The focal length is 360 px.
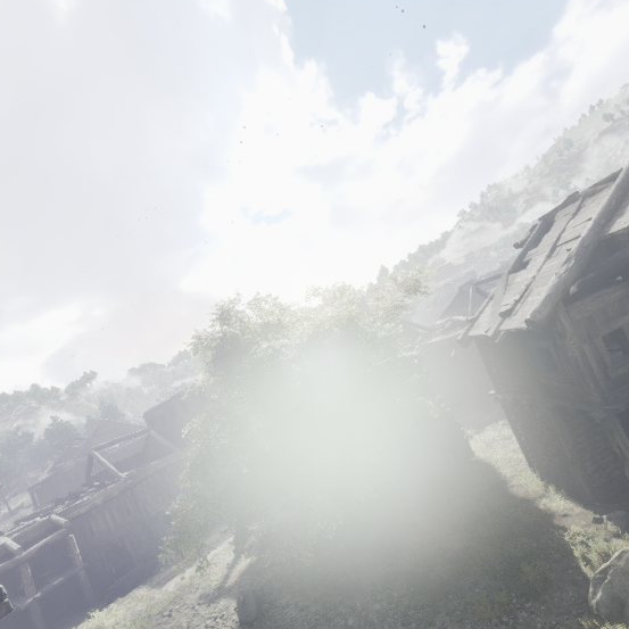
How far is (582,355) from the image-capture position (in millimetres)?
10265

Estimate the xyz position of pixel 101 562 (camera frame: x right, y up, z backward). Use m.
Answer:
(-13.84, -16.23, -23.14)

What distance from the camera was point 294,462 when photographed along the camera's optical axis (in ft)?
40.6

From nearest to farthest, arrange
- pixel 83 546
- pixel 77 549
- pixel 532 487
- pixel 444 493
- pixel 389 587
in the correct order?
pixel 389 587 → pixel 532 487 → pixel 444 493 → pixel 77 549 → pixel 83 546

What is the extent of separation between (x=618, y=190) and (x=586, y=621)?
1151cm

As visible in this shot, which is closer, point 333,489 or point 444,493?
point 333,489

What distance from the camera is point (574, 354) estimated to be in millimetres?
10323

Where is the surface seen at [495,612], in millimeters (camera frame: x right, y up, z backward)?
(4799, -7929, -9237)

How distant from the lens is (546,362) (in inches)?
471

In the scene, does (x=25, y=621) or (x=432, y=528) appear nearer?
(x=432, y=528)

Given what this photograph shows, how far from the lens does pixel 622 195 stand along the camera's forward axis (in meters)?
10.8

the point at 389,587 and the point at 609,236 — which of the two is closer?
the point at 609,236

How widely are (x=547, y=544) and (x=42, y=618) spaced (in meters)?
24.8

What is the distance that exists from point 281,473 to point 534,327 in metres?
8.91

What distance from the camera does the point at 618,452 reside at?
32.8 ft

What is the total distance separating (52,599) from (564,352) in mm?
29665

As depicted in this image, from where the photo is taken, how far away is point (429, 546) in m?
13.2

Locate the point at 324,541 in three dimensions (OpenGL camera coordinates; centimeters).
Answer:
(49, -1080, -1670)

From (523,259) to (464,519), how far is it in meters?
10.7

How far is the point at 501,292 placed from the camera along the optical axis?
47.0 feet

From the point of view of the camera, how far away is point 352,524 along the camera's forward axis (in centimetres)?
1732

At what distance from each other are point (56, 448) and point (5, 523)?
18.3m

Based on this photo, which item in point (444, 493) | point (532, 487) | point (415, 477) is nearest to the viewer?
point (532, 487)
